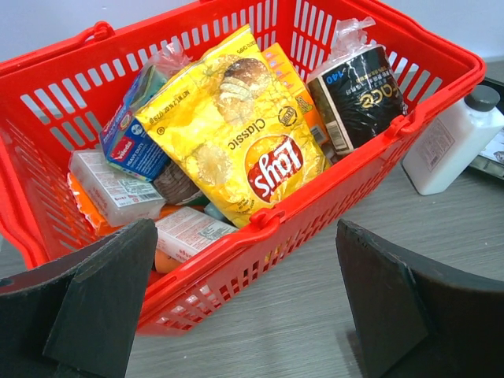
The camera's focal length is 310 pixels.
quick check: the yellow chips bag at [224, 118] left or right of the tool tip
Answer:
left
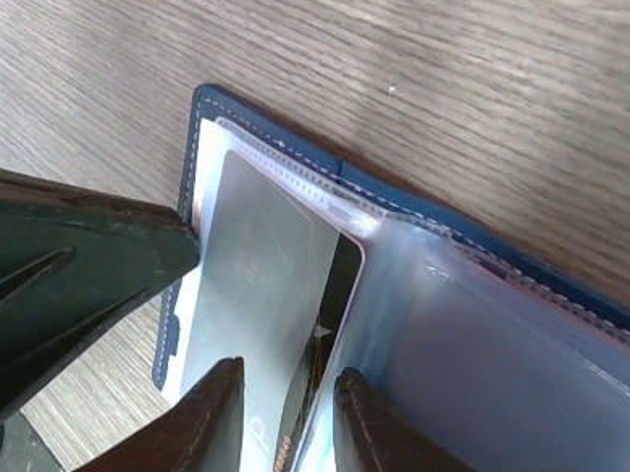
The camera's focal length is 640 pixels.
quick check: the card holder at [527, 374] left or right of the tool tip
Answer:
right
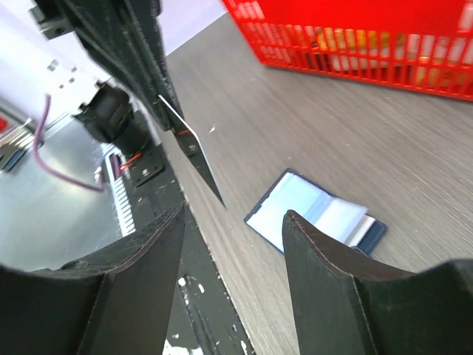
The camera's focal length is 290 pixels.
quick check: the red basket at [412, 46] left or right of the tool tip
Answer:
right
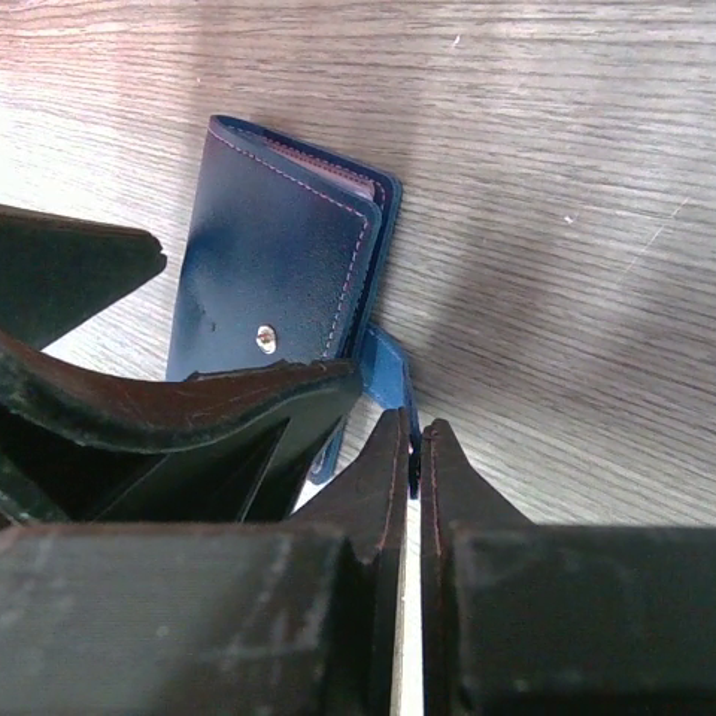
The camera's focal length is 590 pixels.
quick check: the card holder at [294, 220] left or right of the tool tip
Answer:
left
